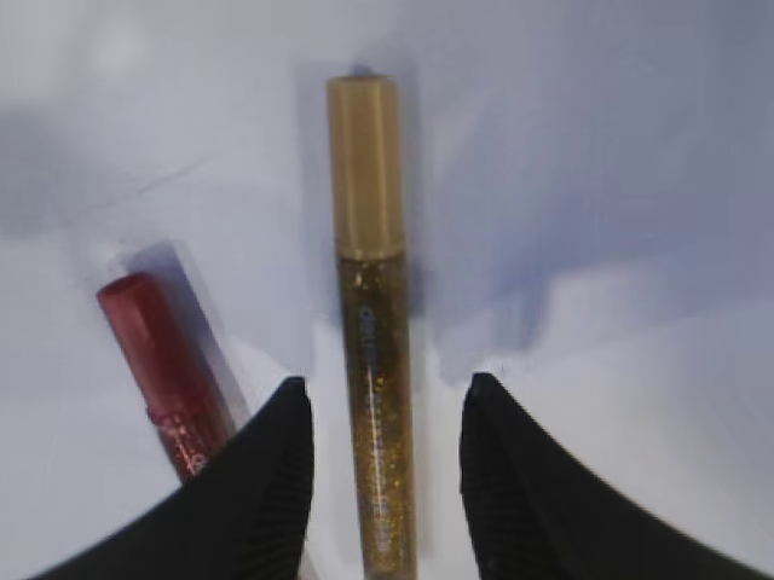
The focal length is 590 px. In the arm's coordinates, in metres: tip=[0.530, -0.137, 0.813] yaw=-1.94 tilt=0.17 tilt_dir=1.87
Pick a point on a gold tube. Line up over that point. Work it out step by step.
Gold tube: pixel (360, 102)
Going straight down, the gripper lands at: (384, 388)
Gap right in the image ≈ -0.005 m
Gap up in the image ≈ 0.057 m
Image right, in the arm's axes = (cos(yaw), sin(yaw)) = (cos(-1.94), sin(-1.94)) = (-0.361, -0.933)
Image up, in the arm's axes = (-sin(yaw), cos(yaw)) = (0.933, -0.361)
Move = gap right × image right + gap up × image up = -0.005 × (-0.361, -0.933) + 0.057 × (0.933, -0.361) = (0.055, -0.016) m
Goal = tip + move = (0.530, -0.137) + (0.055, -0.016) = (0.585, -0.153) m
Distance to move = √(0.055² + (-0.016)²) = 0.057 m
Lined up to begin with (within 0.02 m)? 0.057 ≥ 0.02, so no
